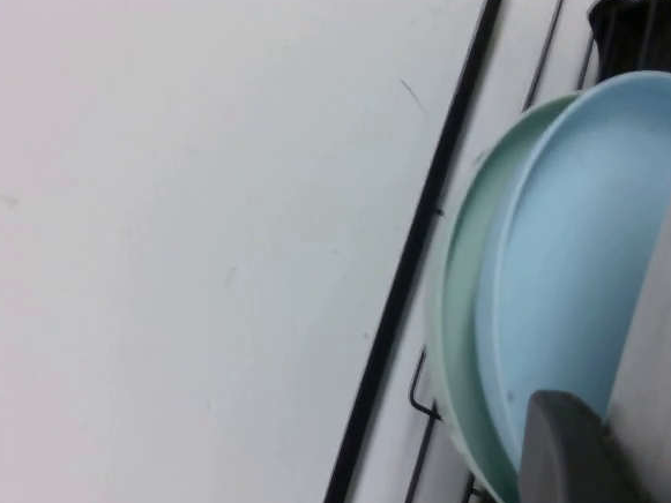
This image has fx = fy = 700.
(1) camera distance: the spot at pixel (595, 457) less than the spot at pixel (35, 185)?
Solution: yes
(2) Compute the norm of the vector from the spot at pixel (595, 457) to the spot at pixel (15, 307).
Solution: 10.1 inches
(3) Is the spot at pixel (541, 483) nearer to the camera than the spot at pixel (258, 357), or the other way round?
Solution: the spot at pixel (541, 483)
